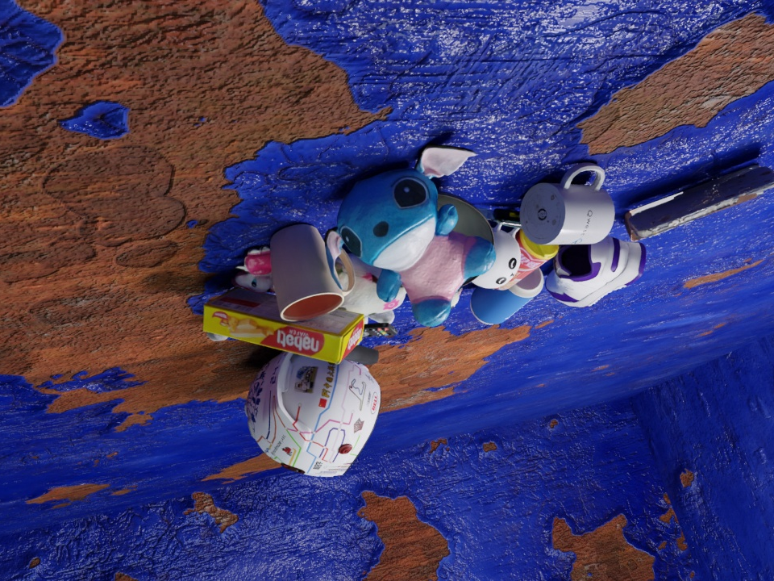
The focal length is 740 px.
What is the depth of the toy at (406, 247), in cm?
87.5
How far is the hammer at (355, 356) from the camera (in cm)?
121.2
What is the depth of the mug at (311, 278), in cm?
94.2
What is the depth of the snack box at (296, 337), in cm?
100.0
